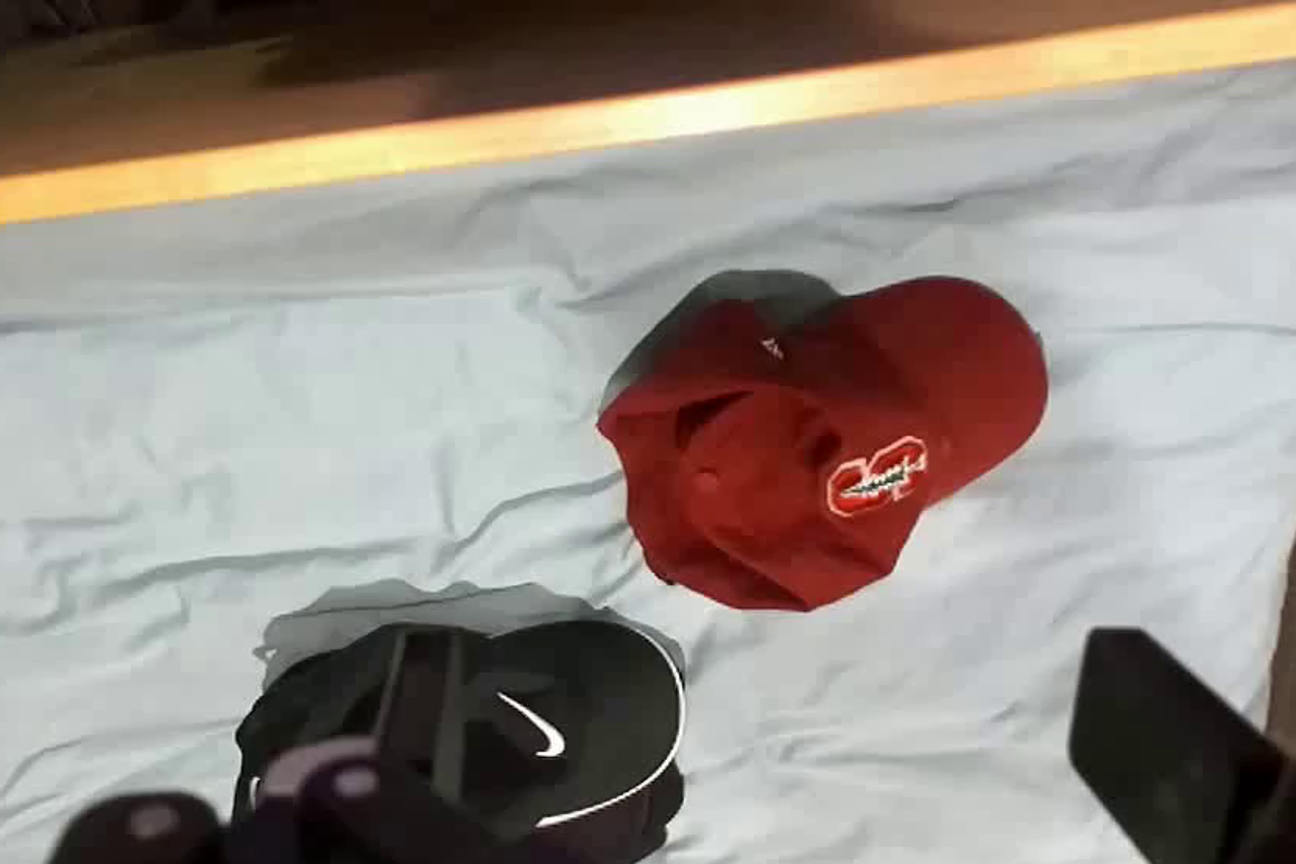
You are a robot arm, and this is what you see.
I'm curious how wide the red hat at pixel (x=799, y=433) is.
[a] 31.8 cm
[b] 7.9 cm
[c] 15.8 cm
[c] 15.8 cm
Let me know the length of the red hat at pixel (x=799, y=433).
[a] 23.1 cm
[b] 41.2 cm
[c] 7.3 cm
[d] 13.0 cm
[a] 23.1 cm
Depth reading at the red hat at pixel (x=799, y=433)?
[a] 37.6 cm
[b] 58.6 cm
[b] 58.6 cm
